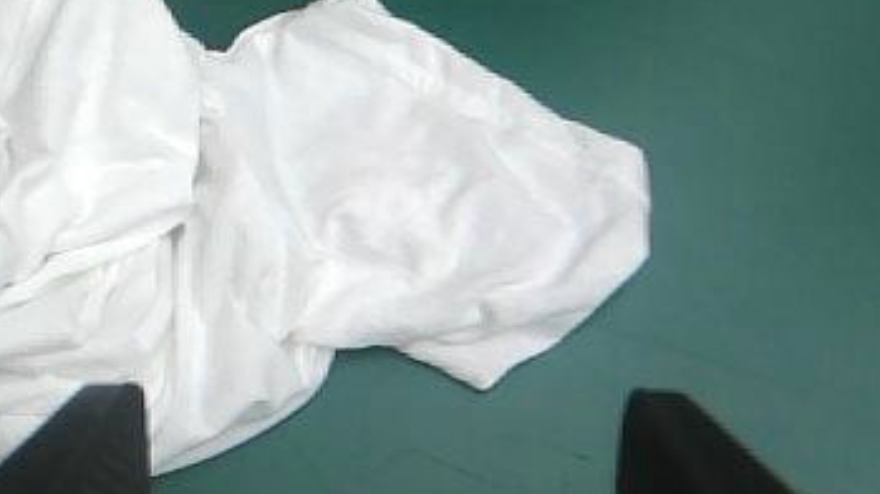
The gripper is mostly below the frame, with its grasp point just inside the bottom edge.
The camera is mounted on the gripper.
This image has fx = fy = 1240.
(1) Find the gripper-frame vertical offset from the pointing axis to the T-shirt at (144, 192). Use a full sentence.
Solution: In the gripper's own frame, the vertical correction needed to align with the T-shirt at (144, 192) is 0.088 m down.
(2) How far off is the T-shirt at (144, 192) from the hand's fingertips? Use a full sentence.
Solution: The straight-line distance between the gripper tips and the T-shirt at (144, 192) is 0.304 m.
